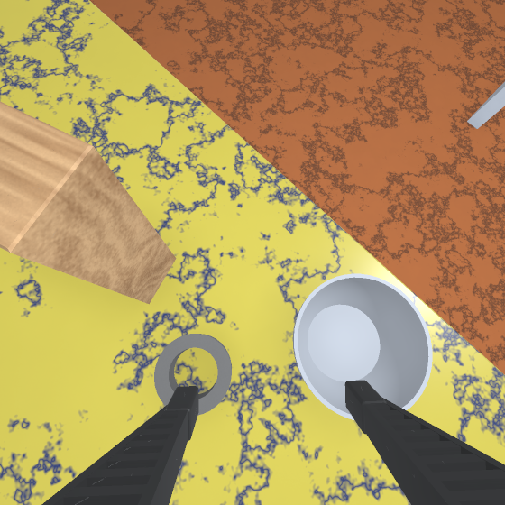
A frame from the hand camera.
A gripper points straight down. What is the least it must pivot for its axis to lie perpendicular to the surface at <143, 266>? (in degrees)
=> 90
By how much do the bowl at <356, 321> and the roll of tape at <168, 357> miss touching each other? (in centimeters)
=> 4.3
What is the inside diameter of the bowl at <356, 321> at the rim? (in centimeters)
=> 8.3
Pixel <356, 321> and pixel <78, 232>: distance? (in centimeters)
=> 19.1
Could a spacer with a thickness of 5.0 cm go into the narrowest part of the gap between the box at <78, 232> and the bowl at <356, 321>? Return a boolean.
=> true
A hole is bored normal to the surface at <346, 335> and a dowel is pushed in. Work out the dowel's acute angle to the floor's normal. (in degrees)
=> 0
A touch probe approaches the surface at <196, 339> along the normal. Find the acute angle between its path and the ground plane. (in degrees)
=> 90
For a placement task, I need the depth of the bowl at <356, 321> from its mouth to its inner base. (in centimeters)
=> 3.4
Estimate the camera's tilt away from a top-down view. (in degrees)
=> 16
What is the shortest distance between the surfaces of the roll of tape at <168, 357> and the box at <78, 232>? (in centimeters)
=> 3.5
